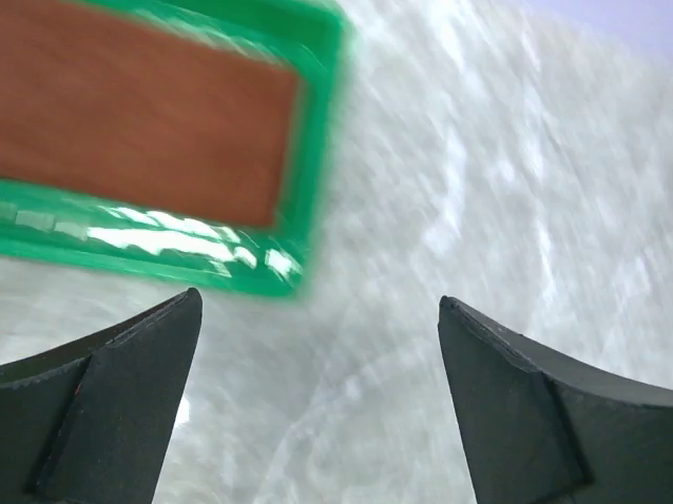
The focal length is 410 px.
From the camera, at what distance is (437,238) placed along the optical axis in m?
0.421

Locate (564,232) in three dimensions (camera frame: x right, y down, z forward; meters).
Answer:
(0.259, -0.022, 0.465)

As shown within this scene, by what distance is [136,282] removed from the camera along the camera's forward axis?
343 mm

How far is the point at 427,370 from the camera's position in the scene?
0.409m

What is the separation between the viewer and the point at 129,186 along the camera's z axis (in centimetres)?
32.8

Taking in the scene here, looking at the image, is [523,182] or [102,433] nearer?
[102,433]

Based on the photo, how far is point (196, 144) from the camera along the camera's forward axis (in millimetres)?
343

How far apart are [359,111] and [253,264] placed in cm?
18.2

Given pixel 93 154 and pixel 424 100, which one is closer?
pixel 93 154

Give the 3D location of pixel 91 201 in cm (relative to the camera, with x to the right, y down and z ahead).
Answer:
(-19.7, -4.0, 32.8)

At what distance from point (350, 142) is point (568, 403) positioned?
0.360 metres

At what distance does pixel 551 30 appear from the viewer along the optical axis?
0.477 m

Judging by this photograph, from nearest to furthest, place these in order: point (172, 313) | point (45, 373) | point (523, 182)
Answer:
point (45, 373) < point (172, 313) < point (523, 182)

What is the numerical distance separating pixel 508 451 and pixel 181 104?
346 mm

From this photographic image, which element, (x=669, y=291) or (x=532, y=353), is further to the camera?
(x=669, y=291)

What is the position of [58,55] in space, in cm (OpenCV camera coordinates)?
(-21.8, -15.4, 32.0)

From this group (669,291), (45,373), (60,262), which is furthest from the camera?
(669,291)

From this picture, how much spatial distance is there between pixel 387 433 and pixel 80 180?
1.141 ft

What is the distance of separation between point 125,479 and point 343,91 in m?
0.376

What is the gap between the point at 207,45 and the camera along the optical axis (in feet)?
1.159

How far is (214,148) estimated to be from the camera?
346 millimetres

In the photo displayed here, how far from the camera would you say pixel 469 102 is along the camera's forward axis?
44.1 centimetres

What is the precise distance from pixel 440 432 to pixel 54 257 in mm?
377
